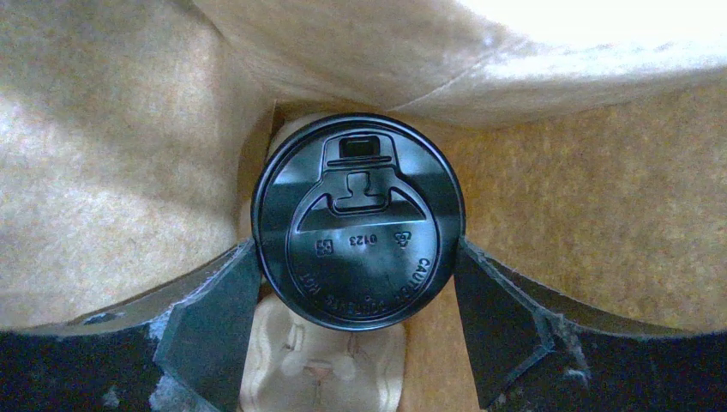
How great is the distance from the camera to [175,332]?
0.065m

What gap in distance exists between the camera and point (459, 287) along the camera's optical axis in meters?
0.108

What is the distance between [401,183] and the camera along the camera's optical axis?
0.409 ft

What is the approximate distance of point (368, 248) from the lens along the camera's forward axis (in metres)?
0.125

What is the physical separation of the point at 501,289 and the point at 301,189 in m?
0.069

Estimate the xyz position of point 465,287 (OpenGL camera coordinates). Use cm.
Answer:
(2.9, -2.2, -10.2)

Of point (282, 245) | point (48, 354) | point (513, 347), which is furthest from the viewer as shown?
point (282, 245)

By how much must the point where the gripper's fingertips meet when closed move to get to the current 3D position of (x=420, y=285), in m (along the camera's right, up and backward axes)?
(0.022, -0.010, 0.022)

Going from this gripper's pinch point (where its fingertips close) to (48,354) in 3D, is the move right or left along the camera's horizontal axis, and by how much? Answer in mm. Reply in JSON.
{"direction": "left", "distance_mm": 34}

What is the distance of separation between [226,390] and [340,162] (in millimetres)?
73

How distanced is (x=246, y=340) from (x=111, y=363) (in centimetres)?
5.0

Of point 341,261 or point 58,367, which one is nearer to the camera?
point 58,367

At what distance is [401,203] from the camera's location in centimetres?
12.5

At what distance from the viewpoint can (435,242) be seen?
0.127 m

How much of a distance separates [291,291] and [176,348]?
6.4 cm

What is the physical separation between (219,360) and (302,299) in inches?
1.79

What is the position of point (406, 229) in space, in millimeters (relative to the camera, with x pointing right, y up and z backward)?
(15, -8, -125)

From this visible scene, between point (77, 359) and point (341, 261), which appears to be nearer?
point (77, 359)

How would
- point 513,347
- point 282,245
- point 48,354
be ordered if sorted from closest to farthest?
point 48,354
point 513,347
point 282,245

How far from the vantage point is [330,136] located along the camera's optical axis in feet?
0.407

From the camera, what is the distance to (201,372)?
73 mm

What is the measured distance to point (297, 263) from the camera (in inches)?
4.92

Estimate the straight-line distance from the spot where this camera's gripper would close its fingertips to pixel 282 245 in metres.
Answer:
0.036

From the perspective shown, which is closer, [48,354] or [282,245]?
[48,354]

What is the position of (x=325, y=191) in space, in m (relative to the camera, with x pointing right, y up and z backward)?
(-0.012, 0.005, -0.124)
